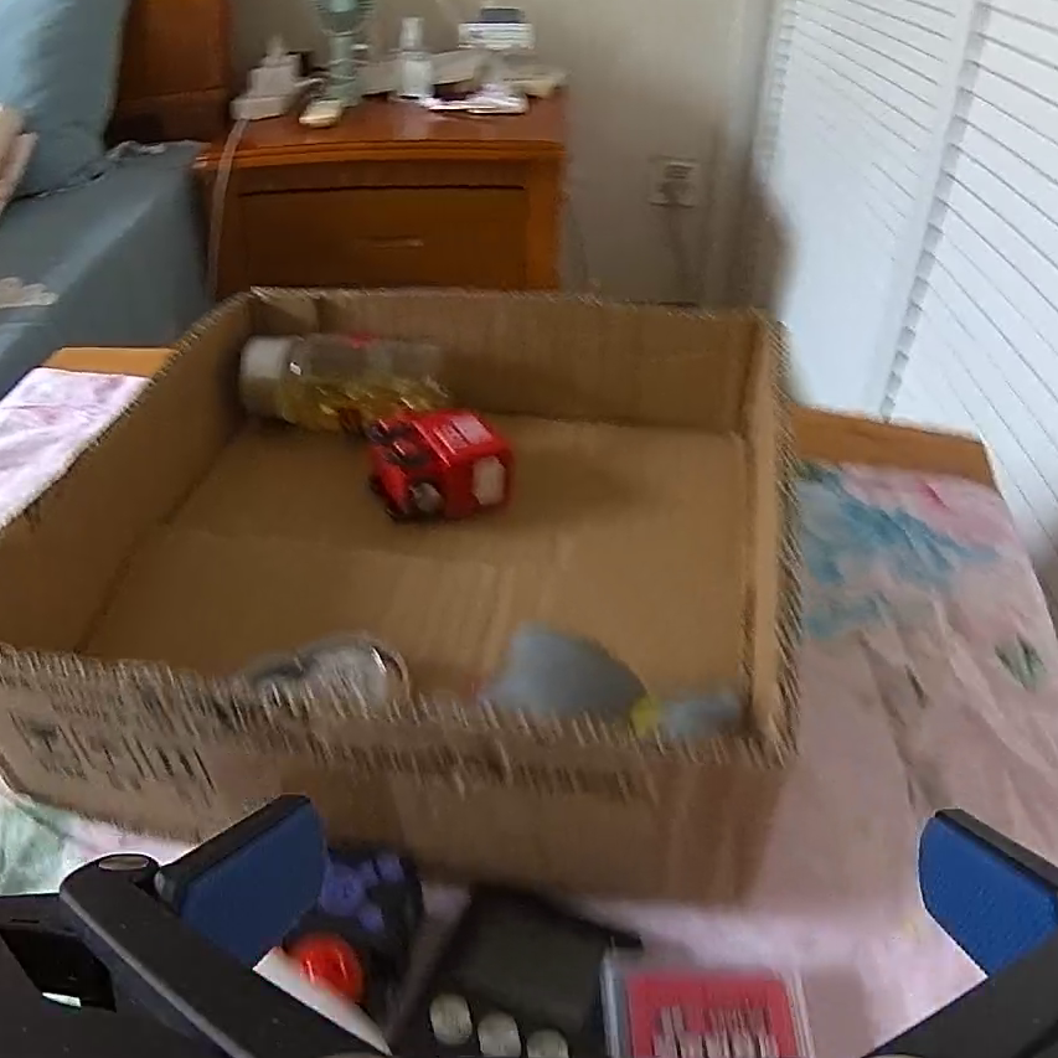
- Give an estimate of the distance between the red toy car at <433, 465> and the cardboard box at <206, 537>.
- approx. 10.1 cm
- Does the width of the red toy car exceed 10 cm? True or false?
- false
